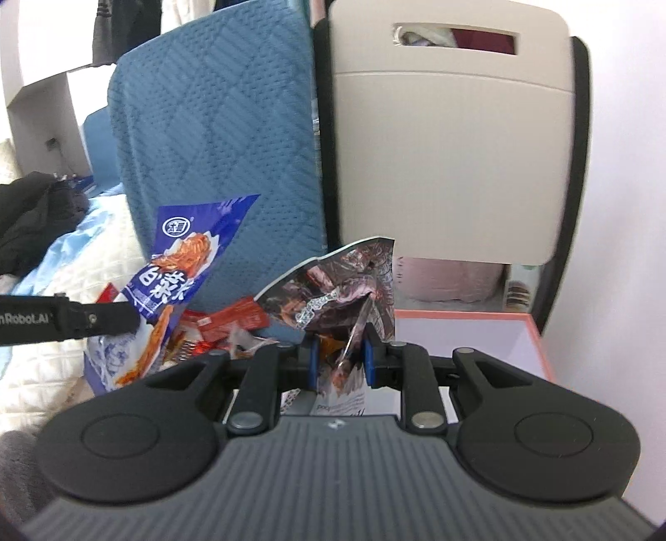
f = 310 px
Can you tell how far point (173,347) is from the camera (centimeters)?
around 51.5 cm
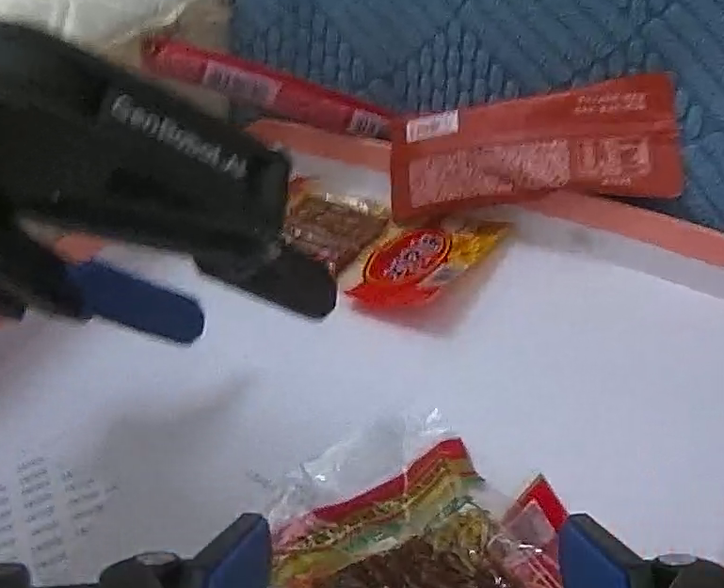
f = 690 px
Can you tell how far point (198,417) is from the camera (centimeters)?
around 27.2 cm
